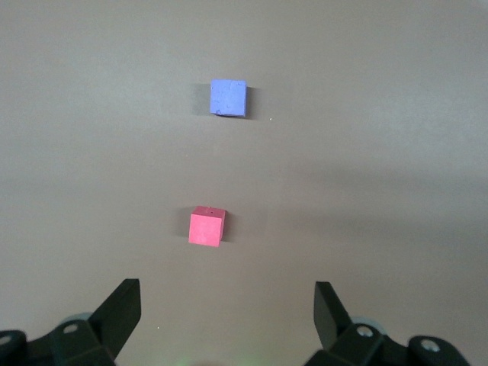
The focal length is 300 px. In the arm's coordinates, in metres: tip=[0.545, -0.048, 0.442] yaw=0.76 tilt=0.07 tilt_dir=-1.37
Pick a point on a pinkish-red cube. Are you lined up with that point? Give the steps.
Pinkish-red cube: at (207, 219)
Spot straight below the gripper: (249, 184)
Error right in the picture ~ -0.079 m
Error up in the picture ~ -0.059 m
Picture right, in the arm's axes = (cos(yaw), sin(yaw)) = (cos(0.76), sin(0.76)) = (0.725, 0.689)
Picture up, in the arm's axes = (-sin(yaw), cos(yaw)) = (-0.689, 0.725)
Move = error right * picture right + error up * picture up = -0.079 * (0.725, 0.689) + (-0.059) * (-0.689, 0.725) = (-0.017, -0.097) m
Goal = tip + move = (0.545, -0.048) + (-0.017, -0.097) = (0.528, -0.145) m
Length of the move = sqrt((-0.017)**2 + (-0.097)**2) = 0.098 m
Lined up (within 0.02 m)? 0.098 >= 0.02, so no
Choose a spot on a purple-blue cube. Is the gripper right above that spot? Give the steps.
Purple-blue cube: at (227, 93)
Spot straight below the gripper: (249, 184)
Error right in the picture ~ -0.034 m
Error up in the picture ~ 0.170 m
Picture right, in the arm's axes = (cos(yaw), sin(yaw)) = (cos(0.76), sin(0.76)) = (0.725, 0.689)
Picture up, in the arm's axes = (-sin(yaw), cos(yaw)) = (-0.689, 0.725)
Move = error right * picture right + error up * picture up = -0.034 * (0.725, 0.689) + 0.170 * (-0.689, 0.725) = (-0.142, 0.100) m
Goal = tip + move = (0.545, -0.048) + (-0.142, 0.100) = (0.403, 0.052) m
Length of the move = sqrt((-0.142)**2 + 0.100**2) = 0.174 m
Lined up (within 0.02 m)? 0.174 >= 0.02, so no
